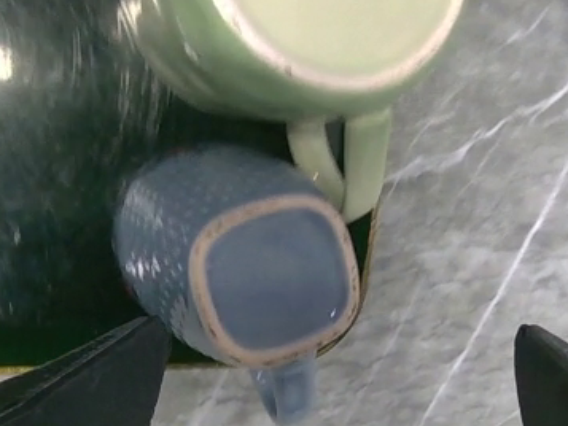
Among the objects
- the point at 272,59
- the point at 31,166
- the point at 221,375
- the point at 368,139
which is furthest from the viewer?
the point at 221,375

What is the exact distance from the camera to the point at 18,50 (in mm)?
216

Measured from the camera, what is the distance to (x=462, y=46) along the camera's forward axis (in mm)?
268

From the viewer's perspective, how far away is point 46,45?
0.715 feet

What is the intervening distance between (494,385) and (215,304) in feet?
0.672

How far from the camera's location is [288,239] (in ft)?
0.516

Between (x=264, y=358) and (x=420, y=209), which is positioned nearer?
(x=264, y=358)

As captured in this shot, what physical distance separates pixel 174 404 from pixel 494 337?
0.513ft

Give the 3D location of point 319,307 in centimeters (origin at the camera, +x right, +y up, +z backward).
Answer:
(0.9, -2.5, -16.1)

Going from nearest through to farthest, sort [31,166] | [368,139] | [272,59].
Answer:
[272,59], [368,139], [31,166]

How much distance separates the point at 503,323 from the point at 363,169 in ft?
0.512

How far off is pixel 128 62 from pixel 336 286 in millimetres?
116

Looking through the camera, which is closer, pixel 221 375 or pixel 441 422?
pixel 221 375

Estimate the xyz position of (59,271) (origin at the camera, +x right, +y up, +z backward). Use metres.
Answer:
(-0.078, -0.021, -0.229)

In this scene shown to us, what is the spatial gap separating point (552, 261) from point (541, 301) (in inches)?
0.84

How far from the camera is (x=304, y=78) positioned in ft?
0.499

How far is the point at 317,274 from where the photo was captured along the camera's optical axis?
160 mm

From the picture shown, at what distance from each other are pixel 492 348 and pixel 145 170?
0.189 m

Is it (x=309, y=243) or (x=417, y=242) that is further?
(x=417, y=242)

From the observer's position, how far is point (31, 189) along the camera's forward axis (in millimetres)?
222

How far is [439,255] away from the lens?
281 millimetres

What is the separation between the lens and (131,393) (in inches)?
5.16

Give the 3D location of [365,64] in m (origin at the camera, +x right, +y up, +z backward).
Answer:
(0.021, 0.037, -0.157)
